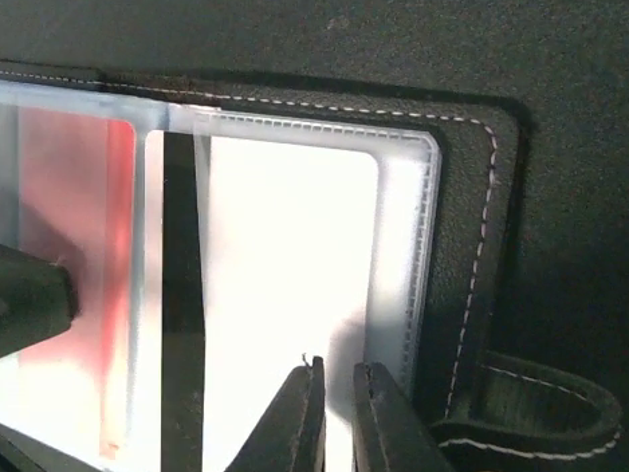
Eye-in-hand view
Of the spot at pixel x=124, y=11 and the spot at pixel x=413, y=420, which sits deeper in the scene? Reply in plain English.

That would be the spot at pixel x=124, y=11.

Of the spot at pixel x=549, y=176 and the spot at pixel x=299, y=337, which sits deeper in the scene? Reply in plain English.

That would be the spot at pixel x=299, y=337.

Of the spot at pixel x=62, y=75 and the spot at pixel x=349, y=97, which sits deeper in the scene? Reply in plain English.

That would be the spot at pixel x=62, y=75.

depth from camera for the spot at pixel x=459, y=440
Report lengths in millimetres. Reply in plain English.

It's 78 millimetres away.

